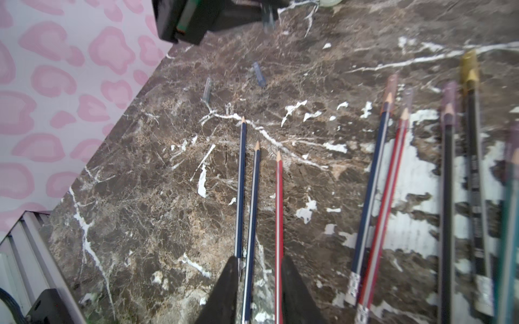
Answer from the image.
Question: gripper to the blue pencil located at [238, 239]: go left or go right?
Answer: left

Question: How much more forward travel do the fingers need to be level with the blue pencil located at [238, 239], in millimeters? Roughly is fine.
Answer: 65

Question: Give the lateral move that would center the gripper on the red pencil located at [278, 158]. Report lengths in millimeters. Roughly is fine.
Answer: 22 right

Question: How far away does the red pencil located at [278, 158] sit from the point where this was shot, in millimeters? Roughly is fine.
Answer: 200

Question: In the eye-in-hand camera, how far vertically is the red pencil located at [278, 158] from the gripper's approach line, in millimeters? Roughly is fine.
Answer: 3 up

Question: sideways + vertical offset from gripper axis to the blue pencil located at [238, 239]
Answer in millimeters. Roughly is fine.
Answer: 19 left and 54 down

